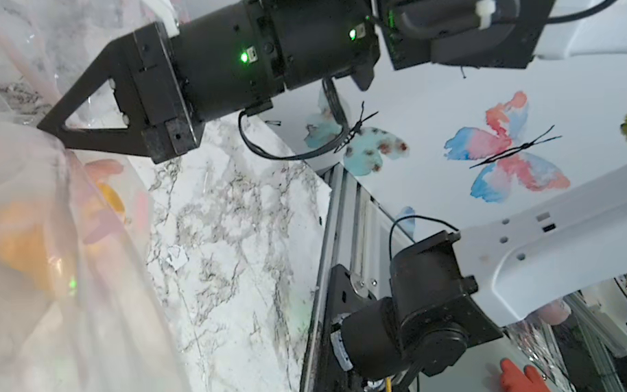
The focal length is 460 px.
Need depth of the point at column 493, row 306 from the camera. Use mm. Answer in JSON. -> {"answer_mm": 406}
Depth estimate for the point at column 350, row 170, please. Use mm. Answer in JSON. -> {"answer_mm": 760}
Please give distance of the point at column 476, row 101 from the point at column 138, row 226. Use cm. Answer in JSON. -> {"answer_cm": 51.0}
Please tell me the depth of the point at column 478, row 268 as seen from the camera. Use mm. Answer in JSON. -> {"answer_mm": 410}
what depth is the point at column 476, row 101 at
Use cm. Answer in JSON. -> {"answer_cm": 68.7}
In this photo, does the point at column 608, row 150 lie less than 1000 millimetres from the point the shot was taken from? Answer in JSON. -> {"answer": true}
